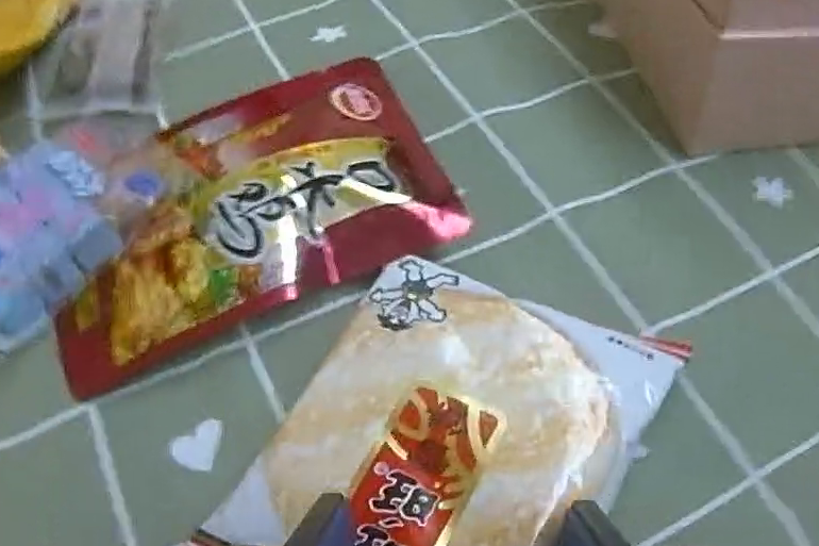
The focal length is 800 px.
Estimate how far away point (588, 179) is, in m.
0.247
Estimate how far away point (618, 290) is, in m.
0.222
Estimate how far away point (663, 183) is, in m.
0.247
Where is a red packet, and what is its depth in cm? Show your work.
Position in the image: (313, 182)
Opposite edges: (98, 277), (420, 135)
Apparent span = √((420 − 98)² + (277 − 135)²) = 352 px
Actual span ≈ 10.7 cm
Distance = focal length × actual span ÷ apparent span = 800 × 10.7 ÷ 352 = 24.3 cm
